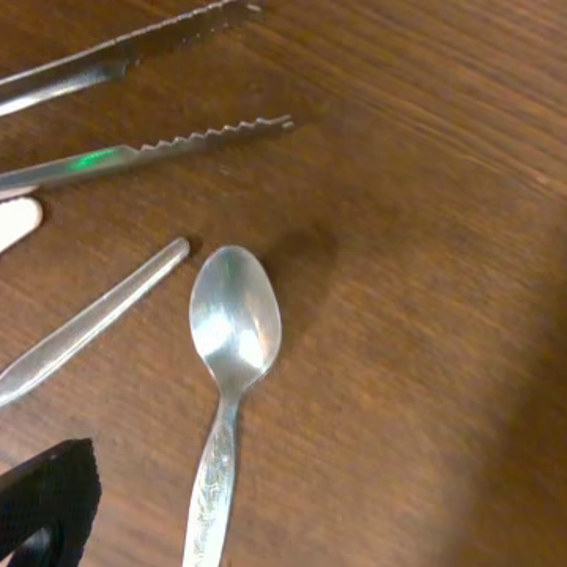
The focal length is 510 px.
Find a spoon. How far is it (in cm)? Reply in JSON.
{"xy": [235, 307], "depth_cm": 13.8}
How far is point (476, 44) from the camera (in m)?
0.172
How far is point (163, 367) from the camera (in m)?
0.161
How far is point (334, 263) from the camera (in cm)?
16.5
